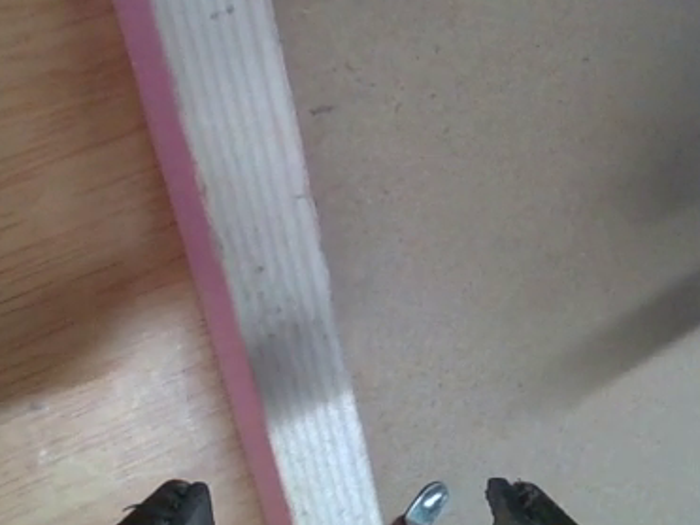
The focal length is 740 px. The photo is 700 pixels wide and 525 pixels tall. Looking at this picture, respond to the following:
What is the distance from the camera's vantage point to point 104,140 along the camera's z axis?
0.104 meters

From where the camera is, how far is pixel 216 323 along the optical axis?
0.114 metres

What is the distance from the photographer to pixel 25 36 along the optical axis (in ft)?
0.313

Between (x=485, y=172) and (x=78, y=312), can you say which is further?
(x=485, y=172)

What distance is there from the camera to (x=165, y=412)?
0.121 meters

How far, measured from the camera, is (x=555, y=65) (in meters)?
0.138

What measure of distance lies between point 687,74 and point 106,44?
119mm

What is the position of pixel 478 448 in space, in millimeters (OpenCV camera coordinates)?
(27, 39, 157)

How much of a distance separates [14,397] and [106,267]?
0.023 m

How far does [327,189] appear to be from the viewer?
0.404 ft

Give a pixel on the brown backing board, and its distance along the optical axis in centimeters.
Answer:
[559,135], 14.3 centimeters

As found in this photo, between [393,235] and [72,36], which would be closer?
[72,36]

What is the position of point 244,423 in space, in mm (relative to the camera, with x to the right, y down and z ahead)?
(-17, 27, 122)

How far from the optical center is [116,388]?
115 mm

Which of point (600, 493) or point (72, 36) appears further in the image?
point (600, 493)

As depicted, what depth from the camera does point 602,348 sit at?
6.57 inches

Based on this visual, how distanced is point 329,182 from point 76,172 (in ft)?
0.132

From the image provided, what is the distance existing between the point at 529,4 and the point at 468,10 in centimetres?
1.3
